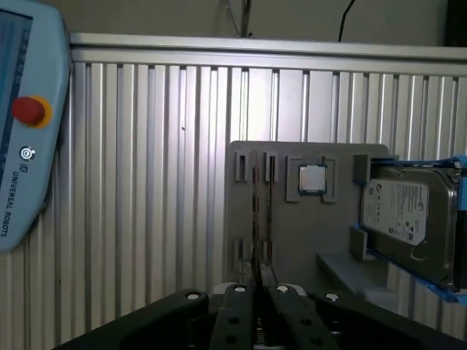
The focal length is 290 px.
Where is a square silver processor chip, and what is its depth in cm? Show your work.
Pixel: (313, 179)
Endpoints: (312, 165), (312, 192)
Span in the image = 192 − 165 = 27 px
Physical span ≈ 3.4 cm
Distance from the camera = focal length × physical span ÷ span in the image = 290 × 3.4 ÷ 27 = 36.5 cm
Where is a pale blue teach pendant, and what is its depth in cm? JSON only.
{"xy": [17, 110], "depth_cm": 30.9}
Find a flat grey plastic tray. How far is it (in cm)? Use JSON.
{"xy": [292, 233], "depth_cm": 36.6}
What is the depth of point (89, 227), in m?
0.374
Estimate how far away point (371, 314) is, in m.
0.090
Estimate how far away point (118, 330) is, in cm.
8.3
